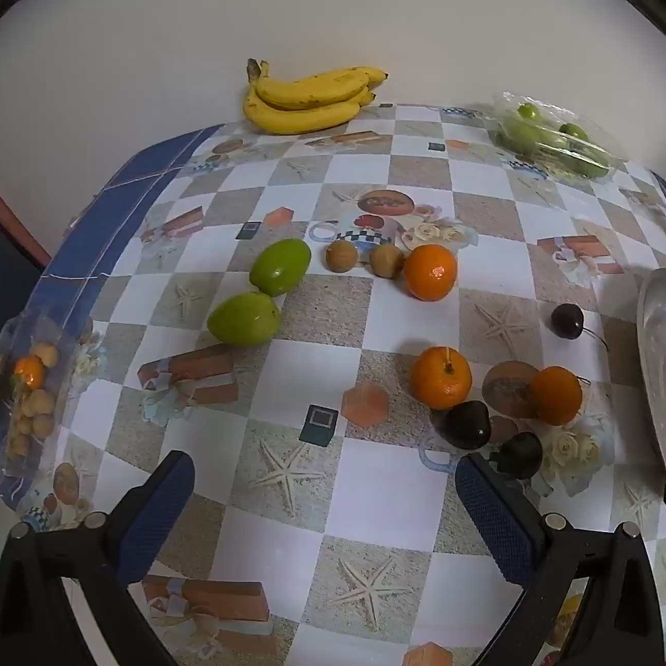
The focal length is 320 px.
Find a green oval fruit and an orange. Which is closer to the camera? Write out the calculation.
Green oval fruit: pixel (281, 264), depth ≈ 22.0 cm
Orange: pixel (429, 269), depth ≈ 19.2 cm
Compare the depths: 19.2 < 22.0
Closer: orange
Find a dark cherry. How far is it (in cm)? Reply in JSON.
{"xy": [465, 426], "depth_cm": 16.1}
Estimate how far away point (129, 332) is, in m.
0.265
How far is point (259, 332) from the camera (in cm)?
20.7
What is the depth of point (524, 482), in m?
0.155
